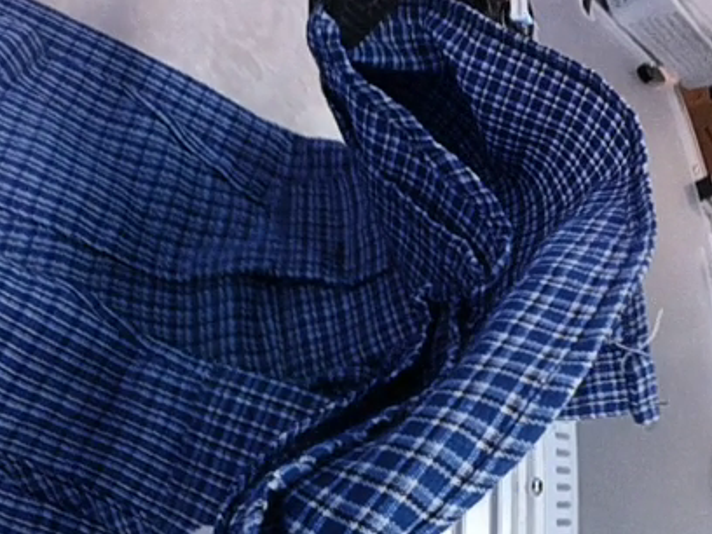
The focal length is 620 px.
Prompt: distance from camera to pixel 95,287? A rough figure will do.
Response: 21 cm.

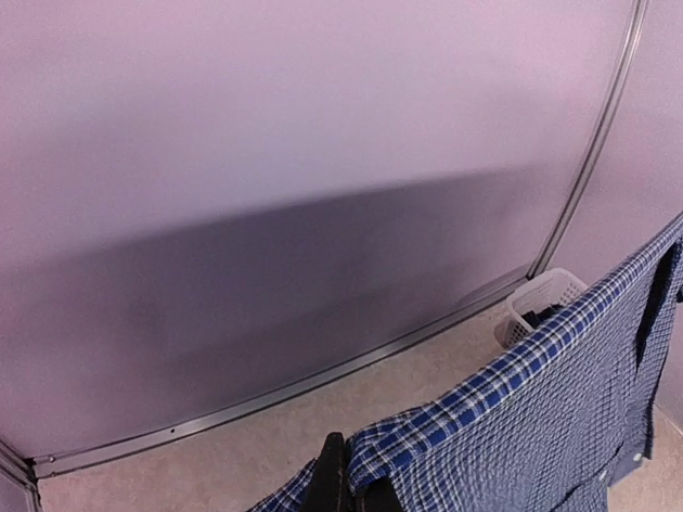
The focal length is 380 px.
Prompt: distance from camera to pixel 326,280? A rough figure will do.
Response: 51 cm.

